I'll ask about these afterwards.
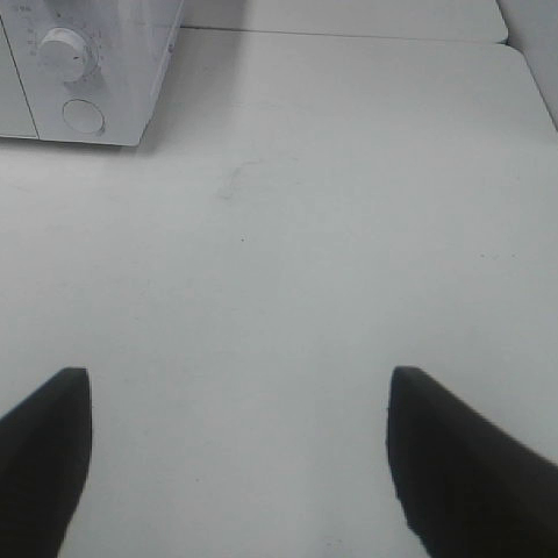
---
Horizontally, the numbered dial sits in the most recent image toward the left.
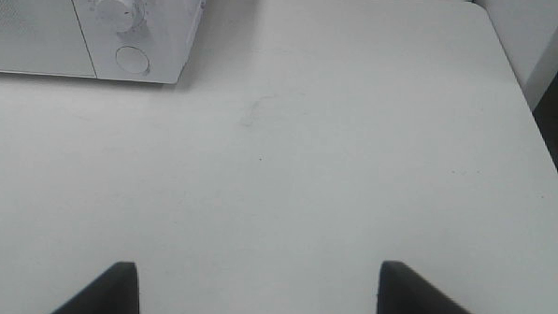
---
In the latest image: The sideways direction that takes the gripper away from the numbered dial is right.
